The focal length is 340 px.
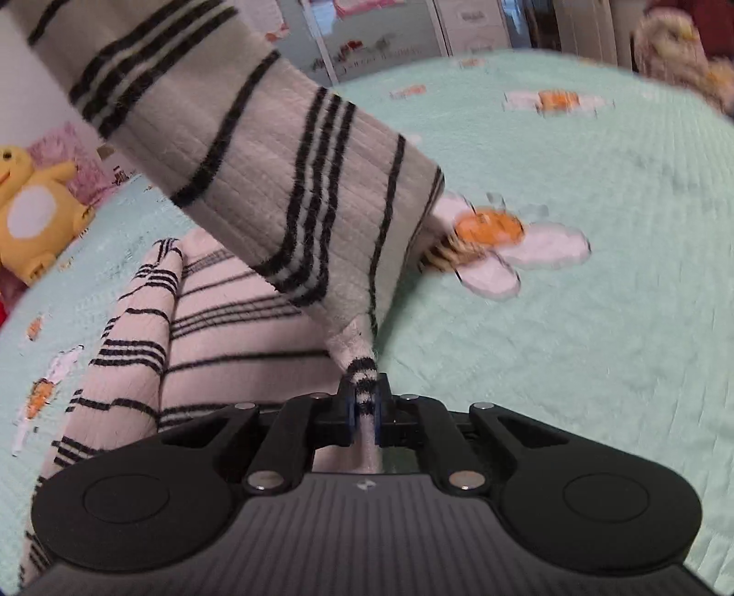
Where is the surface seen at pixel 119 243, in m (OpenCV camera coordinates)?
(-0.495, -0.110, 0.537)

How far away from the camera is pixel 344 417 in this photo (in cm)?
9.1

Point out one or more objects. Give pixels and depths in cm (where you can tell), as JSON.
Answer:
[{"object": "yellow plush toy", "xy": [32, 216]}, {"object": "mint bedspread", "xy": [597, 321], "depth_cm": 14.8}]

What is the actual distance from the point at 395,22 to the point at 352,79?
1.447 feet

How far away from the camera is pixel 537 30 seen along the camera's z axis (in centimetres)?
241.0

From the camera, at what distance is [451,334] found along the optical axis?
0.173m

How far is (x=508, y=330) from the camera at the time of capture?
0.537 ft

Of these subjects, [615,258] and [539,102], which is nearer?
[615,258]

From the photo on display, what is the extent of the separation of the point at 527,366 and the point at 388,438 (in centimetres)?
8.8

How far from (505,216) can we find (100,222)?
3.928ft

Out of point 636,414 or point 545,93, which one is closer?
point 636,414

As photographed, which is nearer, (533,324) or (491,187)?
(533,324)

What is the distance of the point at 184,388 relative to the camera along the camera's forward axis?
19.4 cm

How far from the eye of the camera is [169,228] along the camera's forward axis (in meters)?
0.461

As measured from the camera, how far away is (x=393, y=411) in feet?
0.315

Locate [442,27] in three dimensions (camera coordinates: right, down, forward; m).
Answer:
(0.407, -1.534, 1.449)

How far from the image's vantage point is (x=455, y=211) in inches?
10.10

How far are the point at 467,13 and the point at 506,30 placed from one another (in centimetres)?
24.5
